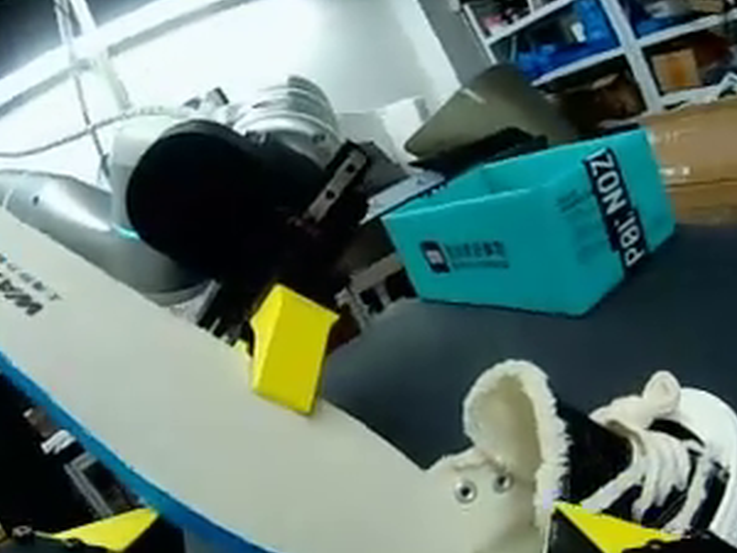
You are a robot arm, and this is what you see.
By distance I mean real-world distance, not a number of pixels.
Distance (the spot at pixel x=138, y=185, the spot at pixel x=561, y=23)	3.43 metres
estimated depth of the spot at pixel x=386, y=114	3.56 metres
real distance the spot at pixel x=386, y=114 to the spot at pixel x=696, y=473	3.59 metres
